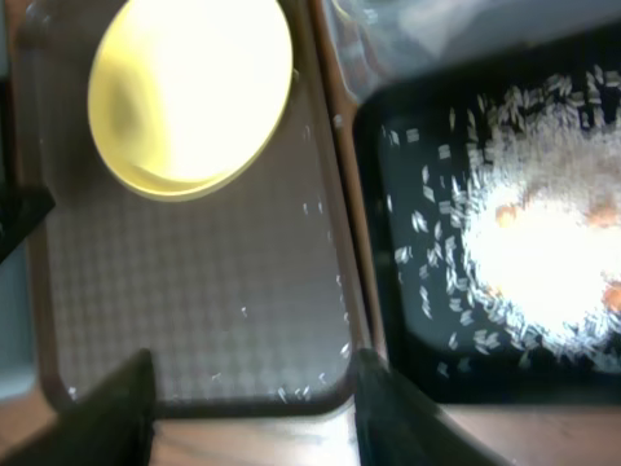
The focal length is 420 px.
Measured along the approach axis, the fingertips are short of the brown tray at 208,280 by 21.0 centimetres.
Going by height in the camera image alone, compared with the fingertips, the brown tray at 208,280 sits higher.
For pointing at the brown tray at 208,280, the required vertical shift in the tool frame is down.
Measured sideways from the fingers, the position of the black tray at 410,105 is 10.0 centimetres to the right.
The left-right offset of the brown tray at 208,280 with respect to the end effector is 3.3 centimetres to the left.
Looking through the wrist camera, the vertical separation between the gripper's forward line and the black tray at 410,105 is 3.4 centimetres up.
